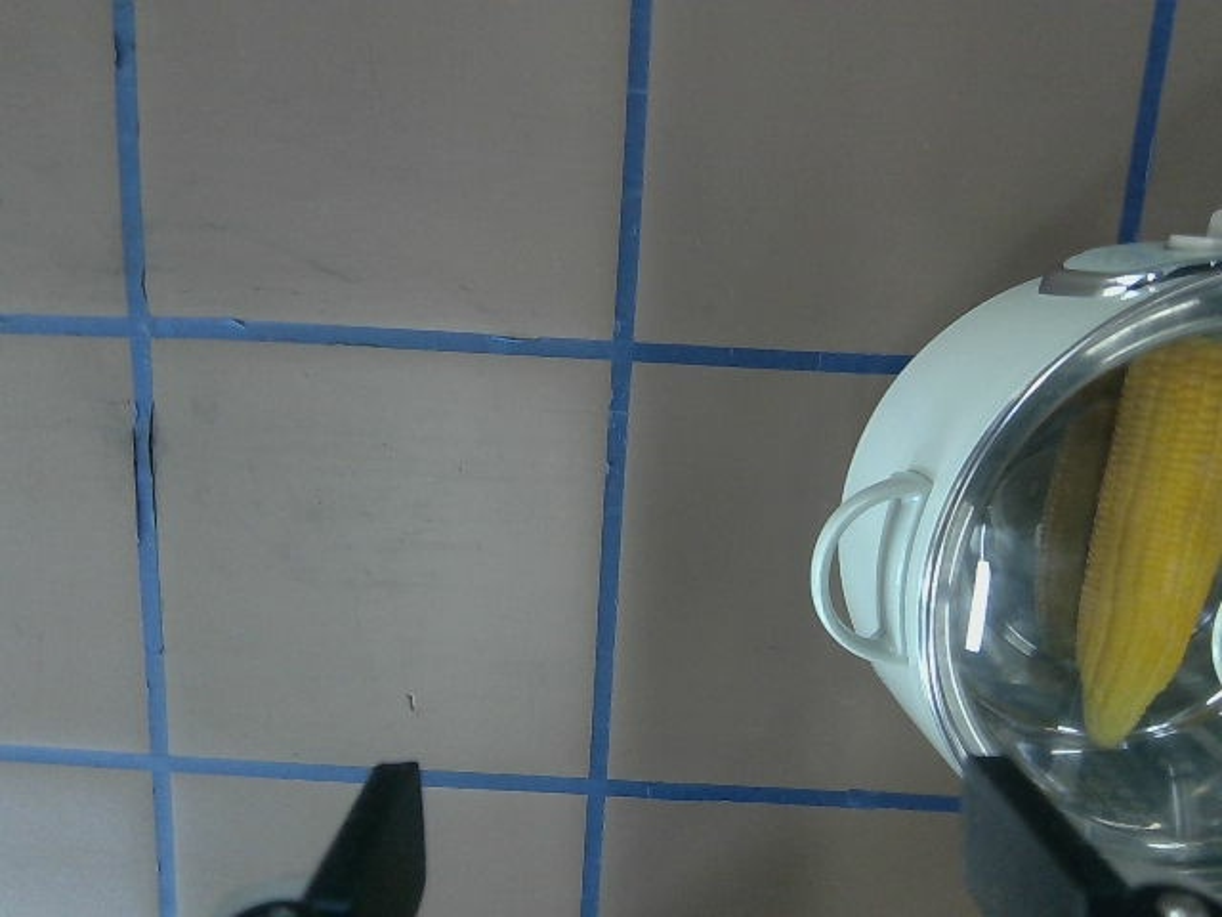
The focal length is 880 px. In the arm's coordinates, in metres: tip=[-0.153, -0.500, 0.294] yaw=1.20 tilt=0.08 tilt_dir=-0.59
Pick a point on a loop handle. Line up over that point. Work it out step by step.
Loop handle: at (860, 575)
Going straight down, the gripper lands at: (650, 468)
Offset right in the picture: about 0.085 m
Offset up in the picture: about -0.029 m
Picture right, in the arm's axes = (cos(yaw), sin(yaw)) = (cos(1.20), sin(1.20)) = (0.362, 0.932)
Picture up, in the arm's axes = (-sin(yaw), cos(yaw)) = (-0.932, 0.362)
Move = offset right * picture right + offset up * picture up = 0.085 * (0.362, 0.932) + (-0.029) * (-0.932, 0.362) = (0.058, 0.069) m
Goal = tip + move = (-0.153, -0.500) + (0.058, 0.069) = (-0.095, -0.431) m
Length of the move = sqrt(0.058^2 + 0.069^2) = 0.090 m
Lined up before the move (within 0.02 m)? 0.090 >= 0.02, so no
